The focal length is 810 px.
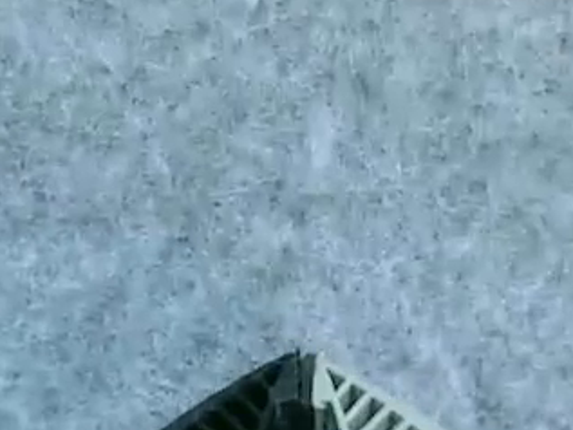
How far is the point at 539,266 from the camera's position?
0.423ft

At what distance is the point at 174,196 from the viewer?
13.5 centimetres

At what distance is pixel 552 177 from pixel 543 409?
37 millimetres

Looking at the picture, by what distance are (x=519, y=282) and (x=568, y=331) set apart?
0.036 feet

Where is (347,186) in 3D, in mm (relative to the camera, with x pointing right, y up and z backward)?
(10, 5, -133)

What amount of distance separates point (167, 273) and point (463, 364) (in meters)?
0.05

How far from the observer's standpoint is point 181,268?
13.4 cm

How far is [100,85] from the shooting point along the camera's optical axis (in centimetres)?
13.7

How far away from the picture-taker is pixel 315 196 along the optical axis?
13.3 centimetres

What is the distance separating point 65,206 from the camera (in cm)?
13.6

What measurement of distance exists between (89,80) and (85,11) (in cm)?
1.1

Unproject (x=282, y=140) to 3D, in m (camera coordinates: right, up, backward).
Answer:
(-0.001, 0.012, -0.134)

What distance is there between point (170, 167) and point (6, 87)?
2.9cm

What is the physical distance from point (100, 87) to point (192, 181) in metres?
0.02

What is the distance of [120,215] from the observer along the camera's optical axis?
5.33 inches

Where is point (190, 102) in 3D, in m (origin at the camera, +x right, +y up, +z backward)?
(-0.016, 0.018, -0.136)

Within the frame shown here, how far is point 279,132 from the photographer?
0.13 metres

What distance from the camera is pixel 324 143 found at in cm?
13.4
